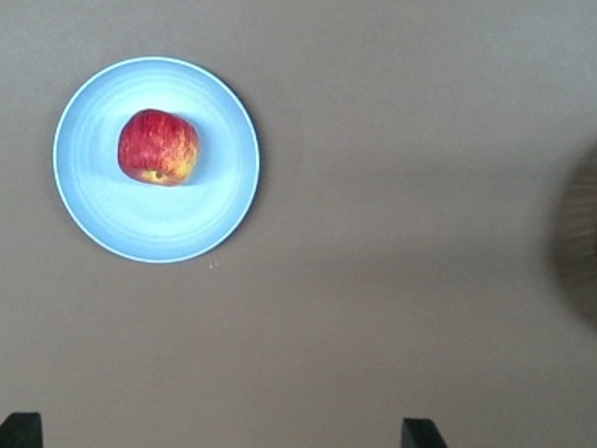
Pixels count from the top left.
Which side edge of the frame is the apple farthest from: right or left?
right
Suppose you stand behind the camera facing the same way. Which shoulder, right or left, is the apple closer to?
left
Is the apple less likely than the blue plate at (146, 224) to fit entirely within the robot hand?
no
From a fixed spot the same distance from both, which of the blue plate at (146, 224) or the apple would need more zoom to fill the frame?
the apple
